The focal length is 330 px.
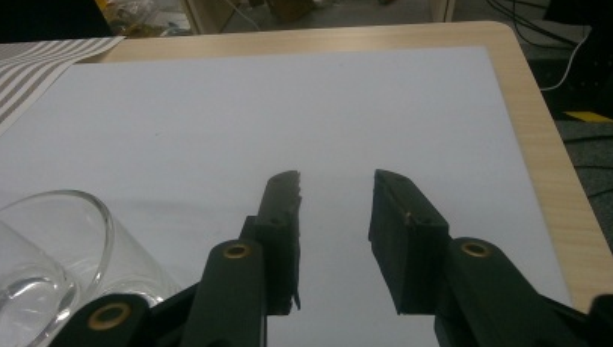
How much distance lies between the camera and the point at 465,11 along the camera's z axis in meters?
1.66

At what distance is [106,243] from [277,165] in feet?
0.47

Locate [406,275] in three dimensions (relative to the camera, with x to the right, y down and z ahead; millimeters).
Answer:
(22, 23, 73)

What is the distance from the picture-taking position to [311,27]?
5.778 ft

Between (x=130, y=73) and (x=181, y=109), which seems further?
(x=130, y=73)

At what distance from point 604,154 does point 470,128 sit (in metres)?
1.08

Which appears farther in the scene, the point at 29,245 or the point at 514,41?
the point at 514,41

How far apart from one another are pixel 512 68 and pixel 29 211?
1.230 ft

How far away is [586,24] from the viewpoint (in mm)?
1139

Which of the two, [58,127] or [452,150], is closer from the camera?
[452,150]

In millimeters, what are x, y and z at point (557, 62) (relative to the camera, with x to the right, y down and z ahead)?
(996, -440, 1292)

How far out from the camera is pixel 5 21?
1.11m

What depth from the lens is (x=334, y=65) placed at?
315 mm

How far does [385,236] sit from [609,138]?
132.5 centimetres

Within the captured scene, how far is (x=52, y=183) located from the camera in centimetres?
26.5

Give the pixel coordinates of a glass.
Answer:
[47, 266]

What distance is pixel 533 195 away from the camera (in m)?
0.20

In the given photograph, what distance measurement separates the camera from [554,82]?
3.999 feet
